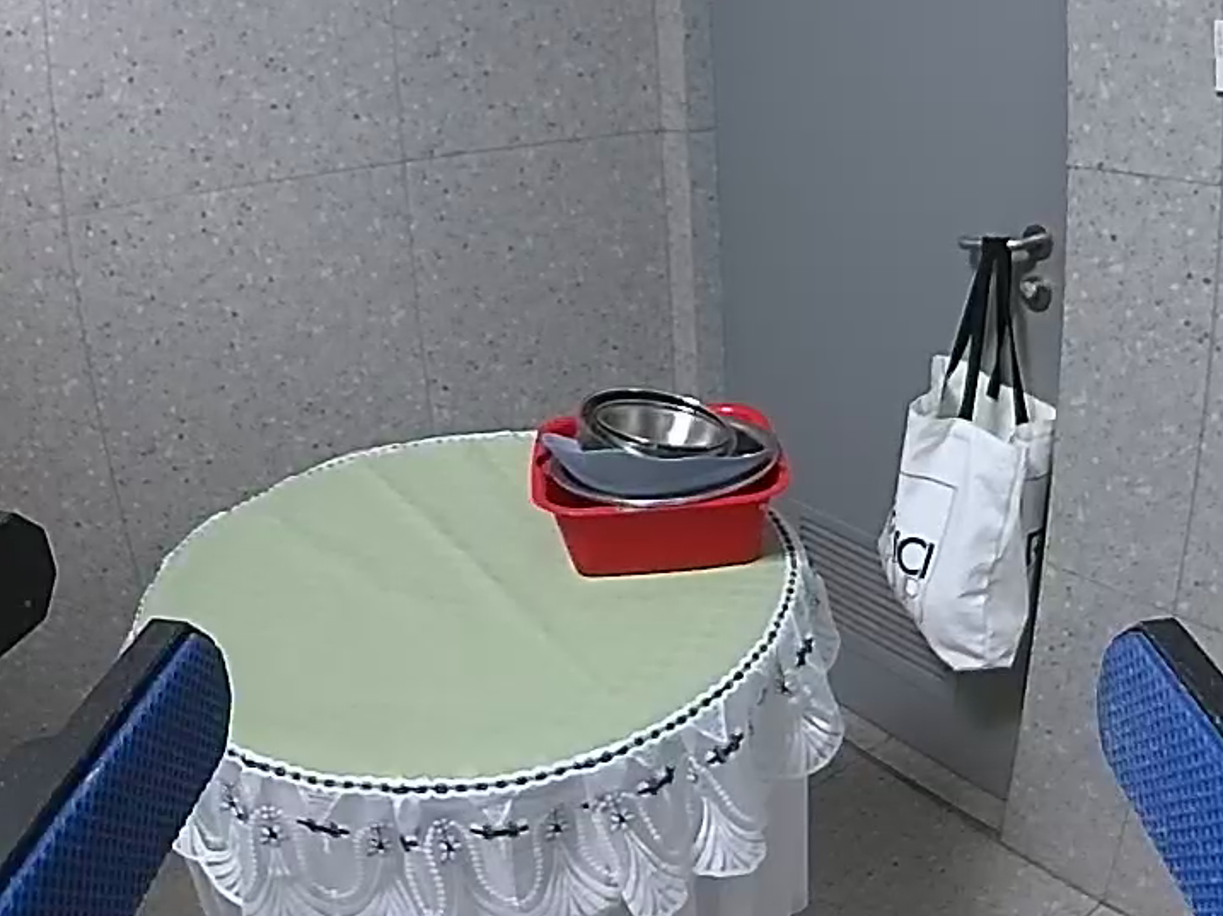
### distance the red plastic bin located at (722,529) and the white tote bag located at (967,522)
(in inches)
27.0 inches

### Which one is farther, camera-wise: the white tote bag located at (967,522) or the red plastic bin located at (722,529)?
the white tote bag

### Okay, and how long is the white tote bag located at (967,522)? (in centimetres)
61.7 centimetres

